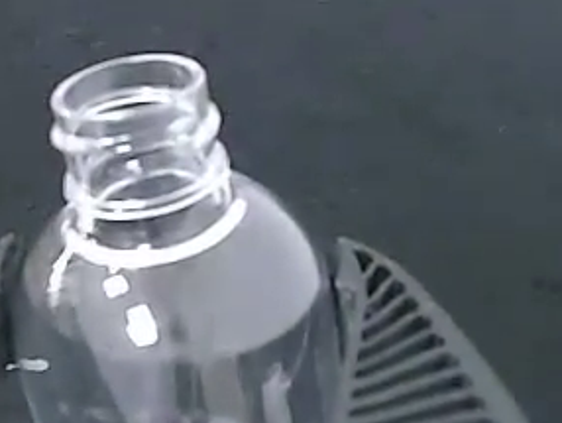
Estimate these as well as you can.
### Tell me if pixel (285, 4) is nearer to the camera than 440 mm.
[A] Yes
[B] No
A

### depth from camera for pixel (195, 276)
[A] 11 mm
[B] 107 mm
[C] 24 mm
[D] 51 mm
B

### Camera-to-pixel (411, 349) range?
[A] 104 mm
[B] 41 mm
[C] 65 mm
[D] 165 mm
A

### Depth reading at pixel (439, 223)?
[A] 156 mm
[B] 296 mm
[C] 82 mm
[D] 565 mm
B

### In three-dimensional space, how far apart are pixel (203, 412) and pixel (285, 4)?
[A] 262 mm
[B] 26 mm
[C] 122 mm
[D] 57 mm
A

